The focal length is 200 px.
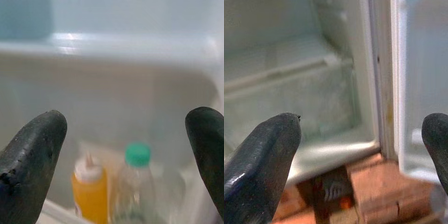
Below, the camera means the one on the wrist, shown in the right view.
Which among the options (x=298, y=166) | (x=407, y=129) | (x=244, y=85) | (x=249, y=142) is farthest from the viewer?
(x=298, y=166)

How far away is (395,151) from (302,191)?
0.324m

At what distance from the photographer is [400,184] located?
0.493 metres

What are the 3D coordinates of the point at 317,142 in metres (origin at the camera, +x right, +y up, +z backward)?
(-0.054, -0.091, -0.589)

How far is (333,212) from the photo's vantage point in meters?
0.663

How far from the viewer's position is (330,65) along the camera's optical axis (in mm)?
472

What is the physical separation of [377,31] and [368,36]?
0.028 metres

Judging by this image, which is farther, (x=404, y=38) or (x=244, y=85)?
(x=244, y=85)

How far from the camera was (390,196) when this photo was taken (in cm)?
49.4

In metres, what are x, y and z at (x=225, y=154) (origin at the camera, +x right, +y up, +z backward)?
(-0.277, -0.106, -0.510)

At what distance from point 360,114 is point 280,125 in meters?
0.510

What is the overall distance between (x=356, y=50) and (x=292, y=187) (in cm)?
41.0

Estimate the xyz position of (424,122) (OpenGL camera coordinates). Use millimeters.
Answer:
(45, -5, -97)

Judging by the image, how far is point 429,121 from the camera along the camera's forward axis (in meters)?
0.092

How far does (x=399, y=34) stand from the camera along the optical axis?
24.9 centimetres

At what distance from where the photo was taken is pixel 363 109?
1.782ft

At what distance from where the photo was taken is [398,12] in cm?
23.3

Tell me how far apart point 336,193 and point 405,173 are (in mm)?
382

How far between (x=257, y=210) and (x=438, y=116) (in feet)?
0.267

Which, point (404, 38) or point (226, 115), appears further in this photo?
point (226, 115)

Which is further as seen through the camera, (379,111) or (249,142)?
(379,111)

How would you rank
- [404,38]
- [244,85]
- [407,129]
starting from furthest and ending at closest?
[244,85]
[407,129]
[404,38]

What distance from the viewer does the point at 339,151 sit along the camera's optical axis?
55.1 cm
